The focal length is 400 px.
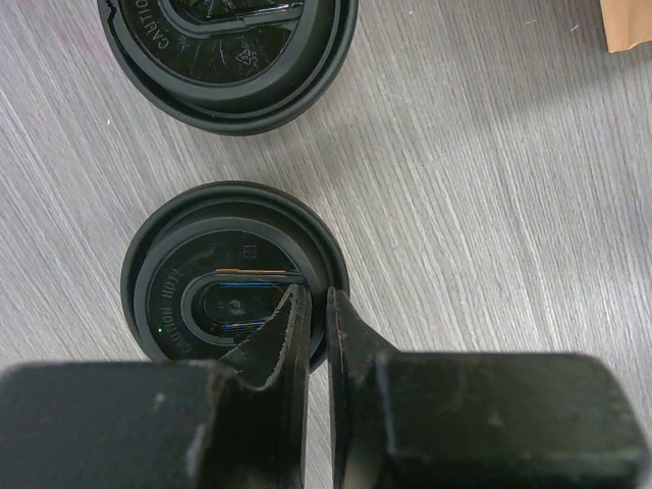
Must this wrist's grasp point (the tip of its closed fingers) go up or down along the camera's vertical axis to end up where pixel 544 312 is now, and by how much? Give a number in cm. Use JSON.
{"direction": "down", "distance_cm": 2.3}

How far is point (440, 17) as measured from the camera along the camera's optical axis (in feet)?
0.691

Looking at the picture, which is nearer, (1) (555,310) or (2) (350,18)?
(2) (350,18)

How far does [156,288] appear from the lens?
0.144 m

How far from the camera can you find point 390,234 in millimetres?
244

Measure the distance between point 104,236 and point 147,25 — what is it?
0.172 meters

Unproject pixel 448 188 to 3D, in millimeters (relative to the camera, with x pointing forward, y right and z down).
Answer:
(234, 71, -34)

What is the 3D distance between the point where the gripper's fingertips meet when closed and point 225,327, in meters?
0.038

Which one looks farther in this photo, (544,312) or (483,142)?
(544,312)

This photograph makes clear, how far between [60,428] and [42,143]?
27.8cm

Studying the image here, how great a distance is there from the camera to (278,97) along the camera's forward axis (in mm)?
133

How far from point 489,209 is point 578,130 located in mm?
63

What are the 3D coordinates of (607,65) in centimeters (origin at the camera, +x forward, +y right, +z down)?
(21.0, 14.9, -9.6)

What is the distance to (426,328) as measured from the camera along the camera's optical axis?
25.9cm

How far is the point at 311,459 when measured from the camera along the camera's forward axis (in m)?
0.295

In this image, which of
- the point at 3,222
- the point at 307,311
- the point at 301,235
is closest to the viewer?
the point at 307,311

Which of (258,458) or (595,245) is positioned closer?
(258,458)

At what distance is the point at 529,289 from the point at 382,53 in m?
0.166

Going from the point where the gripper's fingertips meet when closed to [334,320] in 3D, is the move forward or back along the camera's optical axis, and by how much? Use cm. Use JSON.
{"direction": "back", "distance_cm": 4.1}

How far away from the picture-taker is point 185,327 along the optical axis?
14.9 cm

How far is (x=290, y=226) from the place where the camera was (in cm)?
14.5

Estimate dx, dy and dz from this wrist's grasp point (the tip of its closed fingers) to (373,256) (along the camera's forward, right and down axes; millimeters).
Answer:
(100, 32, -12)

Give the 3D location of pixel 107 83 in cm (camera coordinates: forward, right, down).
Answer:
(23.3, -12.9, -9.7)

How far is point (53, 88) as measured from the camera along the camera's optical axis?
0.237 m

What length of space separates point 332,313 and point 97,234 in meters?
0.211

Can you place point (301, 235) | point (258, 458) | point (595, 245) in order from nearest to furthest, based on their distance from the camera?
point (258, 458) → point (301, 235) → point (595, 245)

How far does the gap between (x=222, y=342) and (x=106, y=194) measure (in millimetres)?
159
